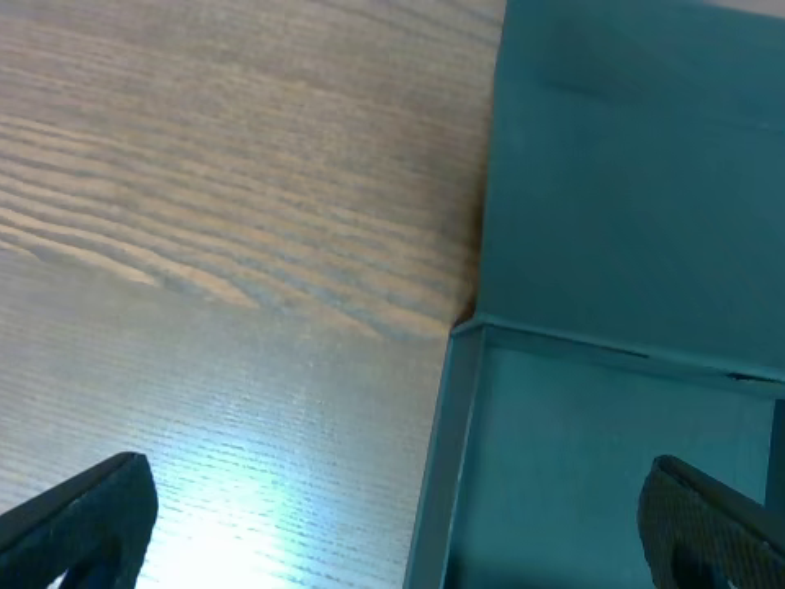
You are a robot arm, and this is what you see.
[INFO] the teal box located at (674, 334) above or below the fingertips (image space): Above.
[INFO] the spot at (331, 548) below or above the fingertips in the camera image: Below.
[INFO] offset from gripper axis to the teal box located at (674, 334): Right: 12.9 cm, down: 5.0 cm.
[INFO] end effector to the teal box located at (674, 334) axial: 13.8 cm.
